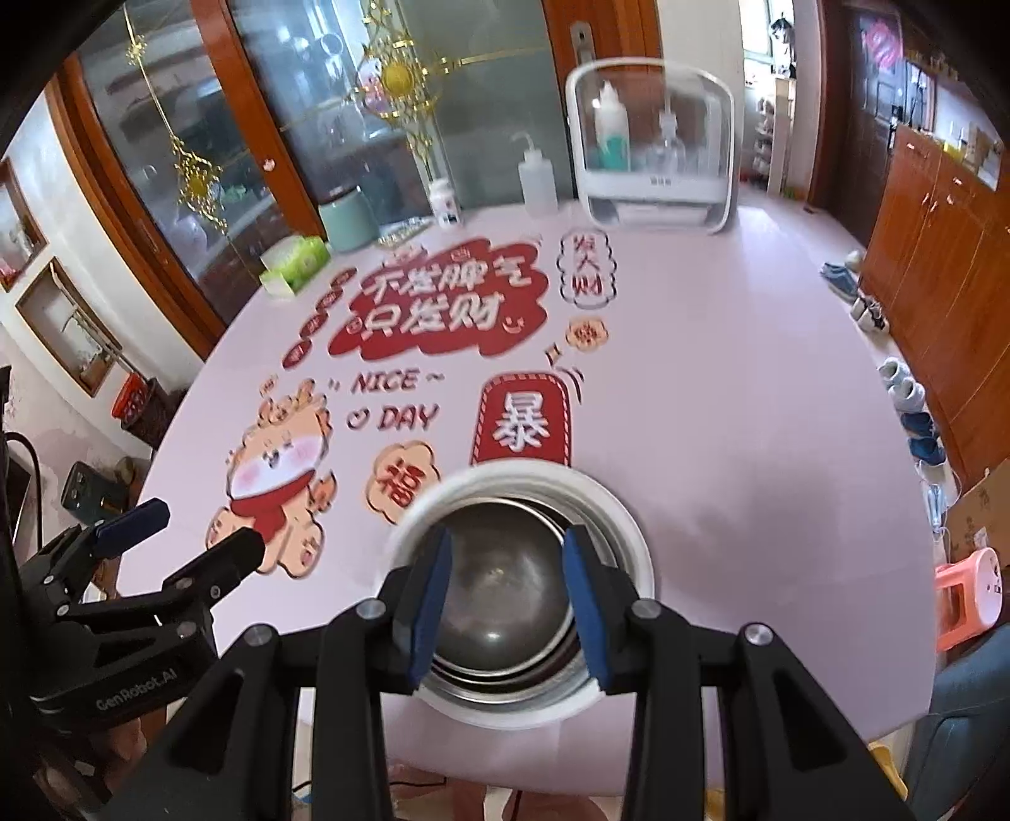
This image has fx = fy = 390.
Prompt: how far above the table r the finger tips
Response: 190 mm

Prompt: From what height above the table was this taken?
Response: 316 mm

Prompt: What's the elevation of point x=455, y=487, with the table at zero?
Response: 18 mm

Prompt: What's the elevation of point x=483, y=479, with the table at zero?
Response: 17 mm

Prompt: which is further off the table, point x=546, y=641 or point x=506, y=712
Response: point x=546, y=641

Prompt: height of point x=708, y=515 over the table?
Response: 0 mm

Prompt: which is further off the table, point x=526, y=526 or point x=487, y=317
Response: point x=526, y=526

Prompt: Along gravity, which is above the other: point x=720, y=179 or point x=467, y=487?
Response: point x=720, y=179

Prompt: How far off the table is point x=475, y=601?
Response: 84 mm

